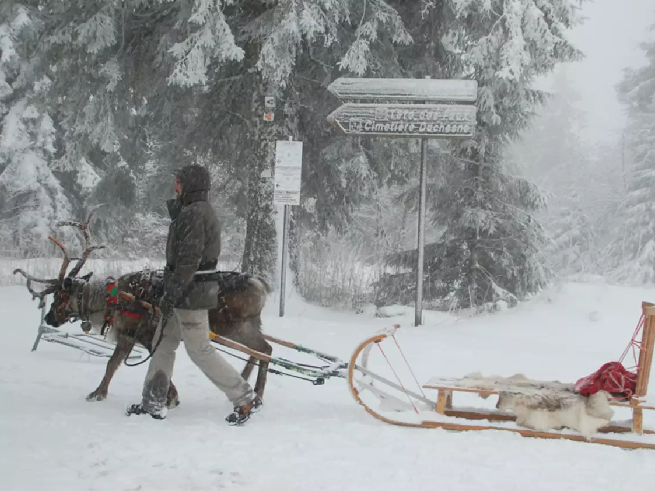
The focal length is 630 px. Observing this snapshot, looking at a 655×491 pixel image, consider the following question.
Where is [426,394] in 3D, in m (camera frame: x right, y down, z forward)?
(1.03, 1.55, 6.56)

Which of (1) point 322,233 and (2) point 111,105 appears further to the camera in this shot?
(1) point 322,233

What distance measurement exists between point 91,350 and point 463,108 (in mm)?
6238

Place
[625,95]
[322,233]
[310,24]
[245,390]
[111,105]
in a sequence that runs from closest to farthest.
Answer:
[245,390], [310,24], [111,105], [322,233], [625,95]

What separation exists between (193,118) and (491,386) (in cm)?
943

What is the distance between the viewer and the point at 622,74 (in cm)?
3139

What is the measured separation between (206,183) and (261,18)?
570 centimetres

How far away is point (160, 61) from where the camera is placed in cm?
1080

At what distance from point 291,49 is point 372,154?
3.24 m

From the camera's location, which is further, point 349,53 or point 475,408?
point 349,53

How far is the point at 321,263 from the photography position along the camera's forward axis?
41.8 ft

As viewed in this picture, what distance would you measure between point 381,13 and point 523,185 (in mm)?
4795

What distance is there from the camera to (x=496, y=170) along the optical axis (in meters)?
12.8

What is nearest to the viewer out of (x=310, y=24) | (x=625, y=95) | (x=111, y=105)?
(x=310, y=24)

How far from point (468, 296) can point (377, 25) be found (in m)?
5.75

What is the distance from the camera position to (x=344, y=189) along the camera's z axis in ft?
43.2

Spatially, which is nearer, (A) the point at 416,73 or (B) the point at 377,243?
(A) the point at 416,73

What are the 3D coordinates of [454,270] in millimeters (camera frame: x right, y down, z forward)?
(2672, 521, 13220)

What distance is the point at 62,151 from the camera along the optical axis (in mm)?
21334

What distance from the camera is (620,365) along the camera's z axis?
201 inches

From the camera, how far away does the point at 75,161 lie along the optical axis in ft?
41.1

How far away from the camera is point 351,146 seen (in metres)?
12.1

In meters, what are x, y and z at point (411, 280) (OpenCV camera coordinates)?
(1.78, 0.75, 13.32)
